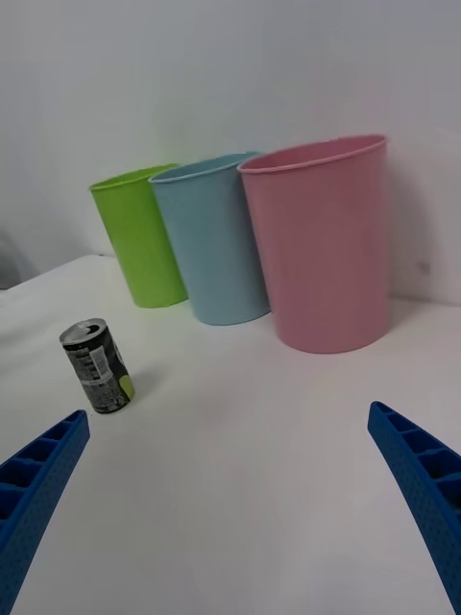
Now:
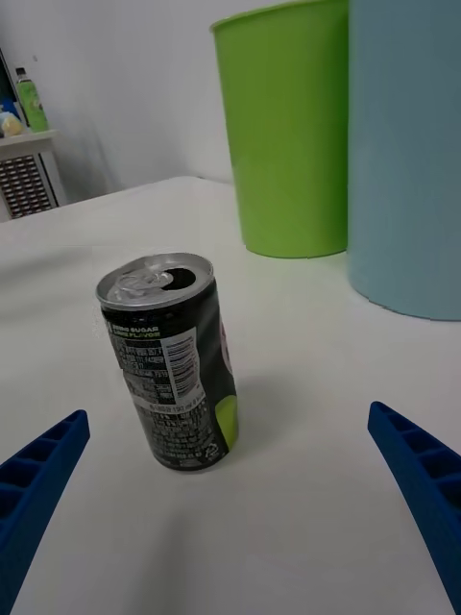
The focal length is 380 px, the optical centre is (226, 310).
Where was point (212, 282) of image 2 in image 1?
[106, 327]
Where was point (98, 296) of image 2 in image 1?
[61, 341]
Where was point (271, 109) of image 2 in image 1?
[130, 229]
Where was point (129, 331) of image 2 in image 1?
[76, 351]
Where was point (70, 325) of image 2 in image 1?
[32, 372]
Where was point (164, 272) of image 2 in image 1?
[86, 327]
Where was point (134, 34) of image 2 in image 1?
[29, 157]
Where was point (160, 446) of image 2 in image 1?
[97, 402]
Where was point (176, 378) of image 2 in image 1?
[98, 367]
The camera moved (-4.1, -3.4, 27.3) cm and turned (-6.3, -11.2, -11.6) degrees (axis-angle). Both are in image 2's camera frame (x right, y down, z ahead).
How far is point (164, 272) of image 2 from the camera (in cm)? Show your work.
In image 1: (86, 327)
Lens distortion: small
Corrected for the turn = (86, 327) rotated by (6.3, 11.2, 11.6) degrees = (168, 266)
Shift in y = 266 - 272 = -6 px, too small to triangulate
Depth ≈ 17.3 cm
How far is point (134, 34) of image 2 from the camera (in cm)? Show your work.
In image 1: (29, 157)
Lens distortion: too large to triangulate
Depth ≈ 82.3 cm
